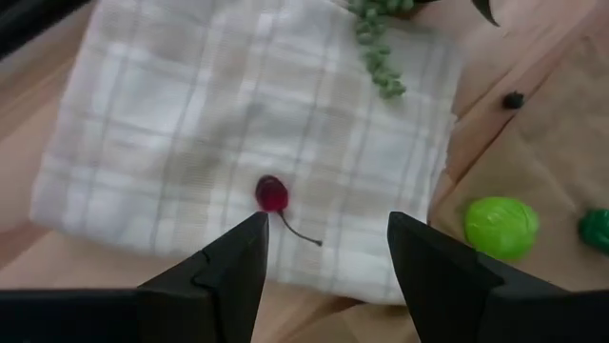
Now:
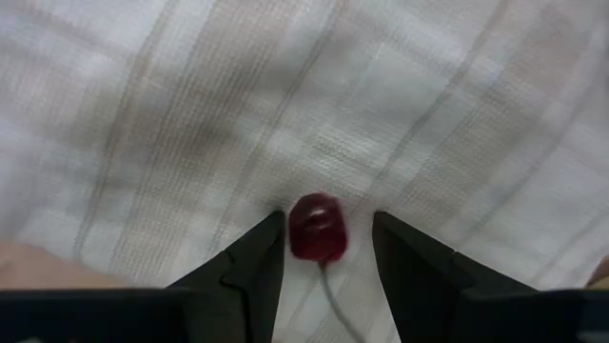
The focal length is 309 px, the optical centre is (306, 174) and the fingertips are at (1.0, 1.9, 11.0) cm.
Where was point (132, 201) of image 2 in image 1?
[177, 205]
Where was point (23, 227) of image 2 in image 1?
[124, 230]
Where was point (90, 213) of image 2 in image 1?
[157, 215]
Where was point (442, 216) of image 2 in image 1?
[335, 173]
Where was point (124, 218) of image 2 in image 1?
[174, 215]
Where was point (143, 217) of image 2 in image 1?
[183, 213]
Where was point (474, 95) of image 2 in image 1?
[323, 113]
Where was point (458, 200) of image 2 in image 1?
[339, 162]
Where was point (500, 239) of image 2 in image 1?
[367, 177]
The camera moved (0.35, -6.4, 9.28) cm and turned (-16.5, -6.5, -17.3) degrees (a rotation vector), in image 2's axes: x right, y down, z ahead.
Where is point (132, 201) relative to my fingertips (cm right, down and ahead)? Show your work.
Same point in image 1: (177, 205)
Lens distortion: small
Without the rotation = (177, 205) rotated by (16.5, 6.5, 17.3) degrees = (223, 82)
Disparity in y = 82 − 201 = -119 px
Pixels from centre = 82 − 174 = -92 px
Depth = (focal length × move down − pixels from centre × move ahead) ÷ disparity = (309 × (-6.4) − (-92) × 9.28) ÷ (-119) = (-1977.6 − (-853.76)) ÷ (-119) = -1123.84 ÷ (-119) = 9.4 cm
Right of the camera = (x − centre x) × depth ÷ focal length = (132 − 306) × 9.4 ÷ 309 = -5.3 cm
Down from the camera = (y − centre y) × depth ÷ focal length = (201 − 174) × 9.4 ÷ 309 = 0.8 cm
From the fingertips = (right, down, depth) − fingertips = (-5.3, 0.8, 9.4) − (1.0, 1.9, 11.0) = (-6.3, -1.1, -1.6) cm
If I closed now, would that point be between the fingertips? no
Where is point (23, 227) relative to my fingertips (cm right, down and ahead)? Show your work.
Same point in image 1: (124, 230)
Lens distortion: small
Without the rotation = (124, 230) rotated by (16.5, 6.5, 17.3) degrees = (171, 92)
Disparity in x = 171 − 23 = 148 px
Pixels from centre = 171 − 306 = -135 px
Depth = (focal length × move right − pixels from centre × move ahead) ÷ disparity = (309 × 0.35 − (-135) × 9.28) ÷ 148 = (108.15 − (-1252.8)) ÷ 148 = 1360.95 ÷ 148 = 9.2 cm
Right of the camera = (x − centre x) × depth ÷ focal length = (23 − 306) × 9.2 ÷ 309 = -8.4 cm
Down from the camera = (y − centre y) × depth ÷ focal length = (227 − 174) × 9.2 ÷ 309 = 1.6 cm
From the fingertips = (right, down, depth) − fingertips = (-8.4, 1.6, 9.2) − (1.0, 1.9, 11.0) = (-9.4, -0.3, -1.8) cm
If I closed now, would that point be between the fingertips? no
